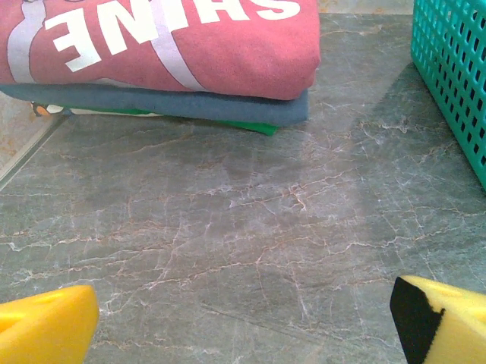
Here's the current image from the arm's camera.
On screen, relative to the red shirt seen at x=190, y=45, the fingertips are lower.
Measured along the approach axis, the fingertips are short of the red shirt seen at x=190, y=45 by 109mm.
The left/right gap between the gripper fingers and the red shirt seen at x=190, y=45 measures 30mm left.
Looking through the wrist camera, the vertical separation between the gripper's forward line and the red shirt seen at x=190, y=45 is 69mm up.
